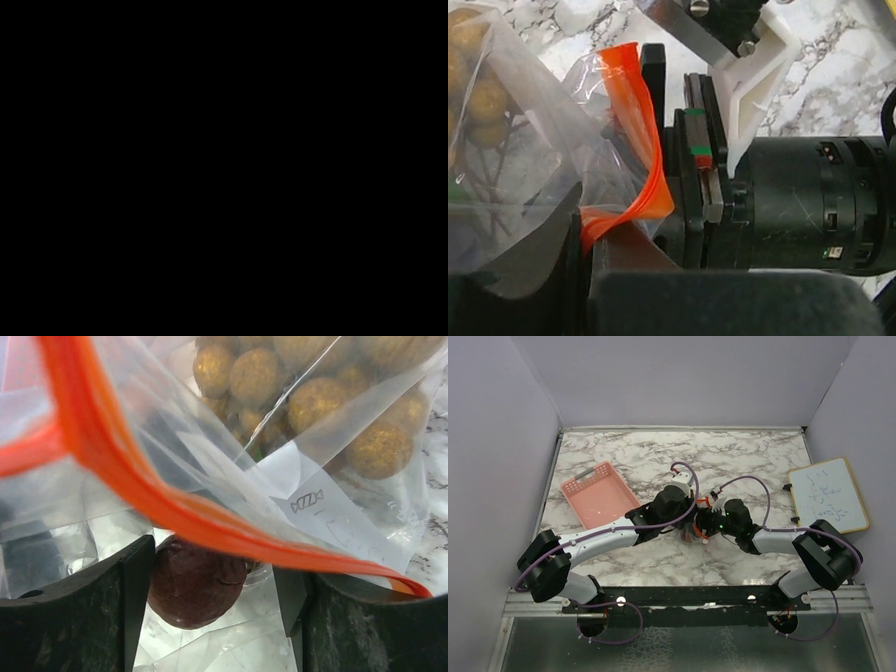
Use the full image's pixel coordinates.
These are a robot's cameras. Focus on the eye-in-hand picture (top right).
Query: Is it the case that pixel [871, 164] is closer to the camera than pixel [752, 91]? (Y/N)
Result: N
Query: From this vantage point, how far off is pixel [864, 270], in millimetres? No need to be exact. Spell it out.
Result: one hundred ninety-eight millimetres
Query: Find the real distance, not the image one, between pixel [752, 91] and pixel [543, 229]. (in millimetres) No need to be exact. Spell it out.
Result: ninety-two millimetres
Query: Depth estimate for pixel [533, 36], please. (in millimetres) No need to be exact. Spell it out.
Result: three hundred two millimetres
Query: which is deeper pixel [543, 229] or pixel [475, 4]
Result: pixel [475, 4]
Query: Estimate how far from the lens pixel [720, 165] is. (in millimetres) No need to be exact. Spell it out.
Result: one hundred sixty-eight millimetres
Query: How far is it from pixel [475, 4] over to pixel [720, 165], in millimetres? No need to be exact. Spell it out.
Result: two hundred twelve millimetres
